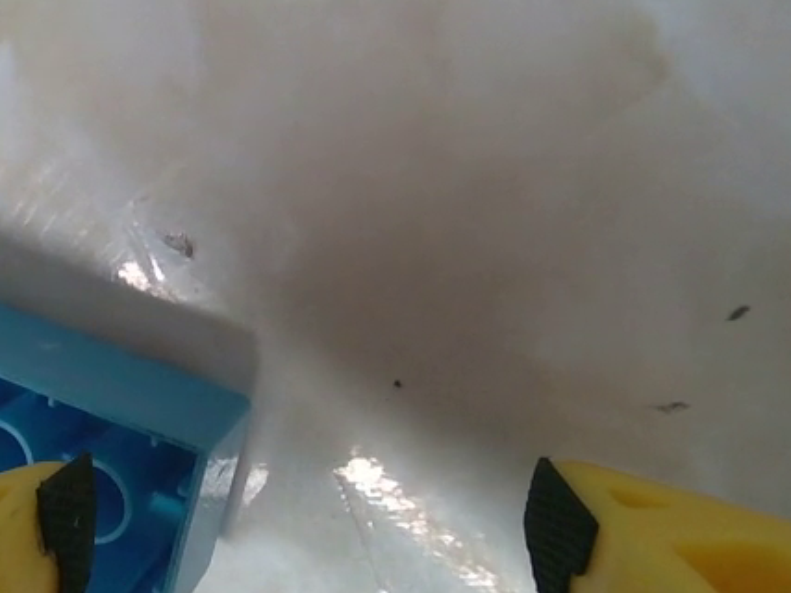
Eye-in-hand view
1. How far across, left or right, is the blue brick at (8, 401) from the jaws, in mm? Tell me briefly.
48 mm to the left, approximately.
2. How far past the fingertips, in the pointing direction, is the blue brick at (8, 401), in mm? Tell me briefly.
Something like 24 mm.
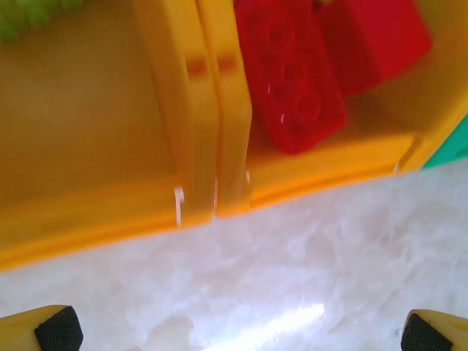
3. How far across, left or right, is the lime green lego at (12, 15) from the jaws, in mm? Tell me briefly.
98 mm to the left, approximately.
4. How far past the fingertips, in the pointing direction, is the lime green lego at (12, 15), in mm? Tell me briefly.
Something like 92 mm.
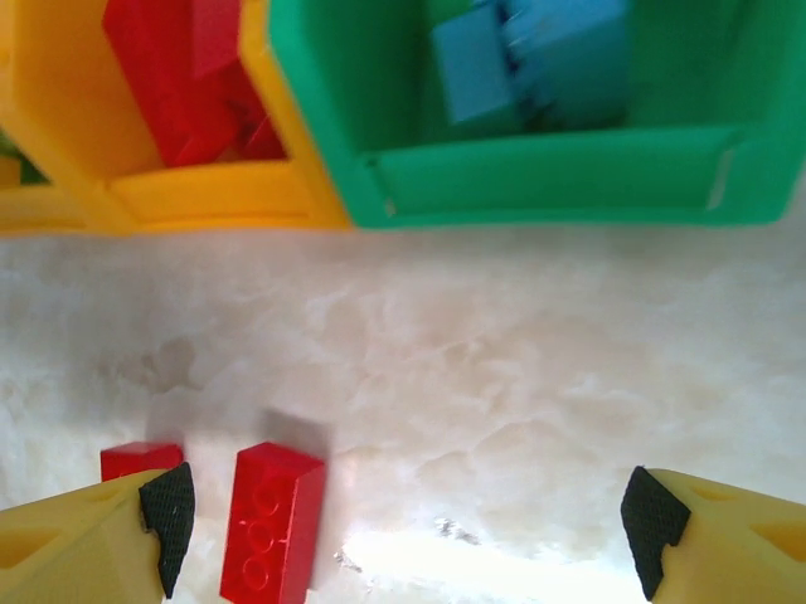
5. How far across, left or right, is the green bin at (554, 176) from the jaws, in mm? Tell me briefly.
40 mm to the right, approximately.
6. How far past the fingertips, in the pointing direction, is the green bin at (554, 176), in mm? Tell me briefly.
Something like 66 mm.
